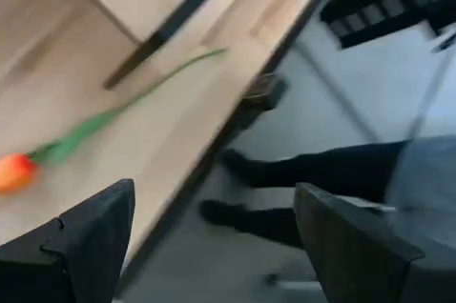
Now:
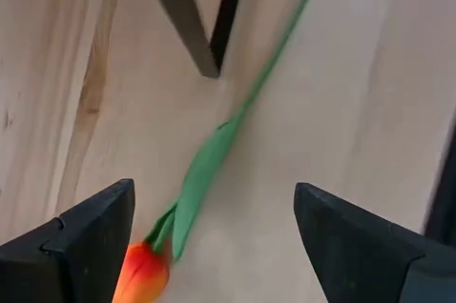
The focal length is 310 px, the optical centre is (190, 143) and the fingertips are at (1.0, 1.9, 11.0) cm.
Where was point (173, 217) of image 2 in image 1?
[53, 147]
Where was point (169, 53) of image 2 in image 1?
[90, 64]
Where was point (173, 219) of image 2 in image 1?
[52, 148]
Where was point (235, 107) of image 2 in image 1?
[112, 108]
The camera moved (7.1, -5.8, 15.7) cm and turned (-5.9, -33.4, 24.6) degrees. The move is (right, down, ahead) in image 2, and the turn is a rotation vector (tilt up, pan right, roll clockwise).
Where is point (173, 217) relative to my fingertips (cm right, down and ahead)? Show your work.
Same point in image 1: (53, 147)
Lens distortion: small
Without the rotation = (53, 147) rotated by (5.9, 33.4, -24.6) degrees = (243, 131)
Disparity in y = 131 - 217 = -86 px
Pixels from centre = 131 - 143 = -12 px
Depth = (focal length * move down - pixels from centre * move ahead) / disparity = (310 * (-5.8) - (-12) * 15.7) / (-86) = (-1798 - (-188.4)) / (-86) = -1609.6 / (-86) = 18.7 cm
Right of the camera = (x - centre x) * depth / focal length = (173 - 190) * 18.7 / 310 = -1.0 cm
Down from the camera = (y - centre y) * depth / focal length = (217 - 143) * 18.7 / 310 = 4.5 cm
From the fingertips = (right, down, depth) - fingertips = (-1.0, 4.5, 18.7) - (1.0, 1.9, 11.0) = (-2.0, 2.6, 7.7) cm
Between the fingers? no
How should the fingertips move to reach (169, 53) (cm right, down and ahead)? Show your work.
Same point in image 1: (90, 64)
Lens distortion: small
Without the rotation = (90, 64) rotated by (5.9, 33.4, -24.6) degrees = (239, 43)
Disparity in x = 239 - 169 = 70 px
Pixels from centre = 239 - 190 = 49 px
Depth = (focal length * move right - pixels from centre * move ahead) / disparity = (310 * 7.1 - 49 * 15.7) / 70 = (2201 - 769.3) / 70 = 1431.7 / 70 = 20.5 cm
Right of the camera = (x - centre x) * depth / focal length = (169 - 190) * 20.5 / 310 = -1.4 cm
Down from the camera = (y - centre y) * depth / focal length = (53 - 143) * 20.5 / 310 = -6.0 cm
From the fingertips = (right, down, depth) - fingertips = (-1.4, -6.0, 20.5) - (1.0, 1.9, 11.0) = (-2.4, -7.9, 9.5) cm
Between the fingers? no
